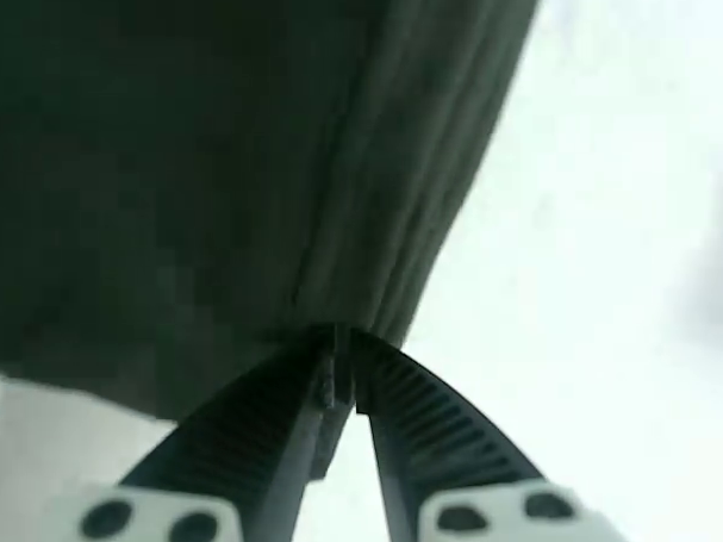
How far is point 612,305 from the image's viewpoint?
0.483ft

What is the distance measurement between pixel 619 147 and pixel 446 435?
0.086 meters

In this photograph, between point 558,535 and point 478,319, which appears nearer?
point 558,535

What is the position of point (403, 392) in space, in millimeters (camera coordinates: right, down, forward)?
(8, 24, 107)

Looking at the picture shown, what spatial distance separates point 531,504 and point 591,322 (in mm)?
86

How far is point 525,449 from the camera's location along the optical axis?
168 mm

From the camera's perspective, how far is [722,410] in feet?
0.517

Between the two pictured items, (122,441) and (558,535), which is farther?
(122,441)

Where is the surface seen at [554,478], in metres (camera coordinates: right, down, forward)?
(0.062, 0.066, 0.171)

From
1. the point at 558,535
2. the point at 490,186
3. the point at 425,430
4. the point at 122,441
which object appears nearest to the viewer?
the point at 558,535

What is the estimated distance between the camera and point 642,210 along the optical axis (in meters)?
0.137

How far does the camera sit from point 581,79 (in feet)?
0.413

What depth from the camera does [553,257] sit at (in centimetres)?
14.3

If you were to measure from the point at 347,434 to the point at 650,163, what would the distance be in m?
0.116

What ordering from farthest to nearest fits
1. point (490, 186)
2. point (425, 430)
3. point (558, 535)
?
point (490, 186), point (425, 430), point (558, 535)

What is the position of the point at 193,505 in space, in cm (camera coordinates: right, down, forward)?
(-2.3, 3.2, 7.5)

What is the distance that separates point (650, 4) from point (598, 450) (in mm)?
126

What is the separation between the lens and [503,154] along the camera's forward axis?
13.3 centimetres

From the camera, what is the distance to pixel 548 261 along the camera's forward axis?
0.144 m

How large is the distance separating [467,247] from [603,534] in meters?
0.084

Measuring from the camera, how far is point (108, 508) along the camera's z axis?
7.5 cm

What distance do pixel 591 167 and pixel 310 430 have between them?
0.093 meters
